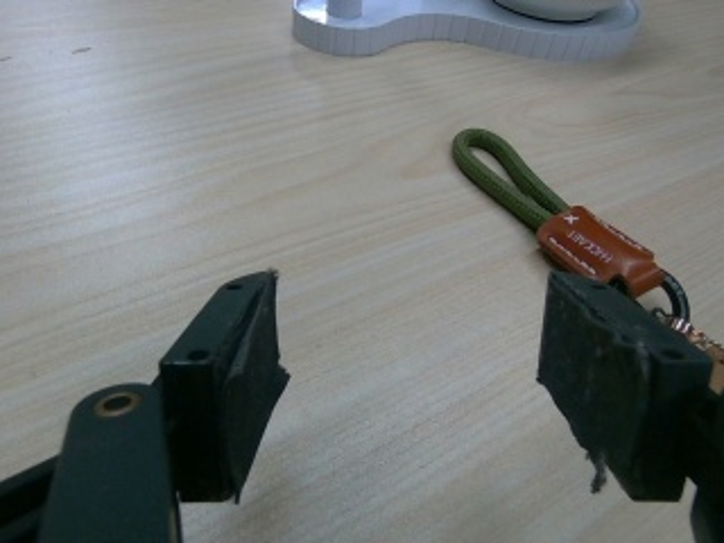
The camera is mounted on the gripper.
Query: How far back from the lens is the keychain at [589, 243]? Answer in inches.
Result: From the lens, the keychain at [589, 243] is about 6.4 inches away.
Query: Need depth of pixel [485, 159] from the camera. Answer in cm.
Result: In camera coordinates, pixel [485, 159] has a depth of 21.6 centimetres.
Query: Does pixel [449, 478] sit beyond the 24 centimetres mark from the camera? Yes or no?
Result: no
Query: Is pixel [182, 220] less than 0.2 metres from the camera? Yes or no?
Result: yes
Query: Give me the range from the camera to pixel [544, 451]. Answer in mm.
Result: Along the camera's viewing axis, pixel [544, 451] is 129 millimetres out.
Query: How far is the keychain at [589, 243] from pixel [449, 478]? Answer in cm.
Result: From the keychain at [589, 243] to pixel [449, 478] it is 9.1 centimetres.
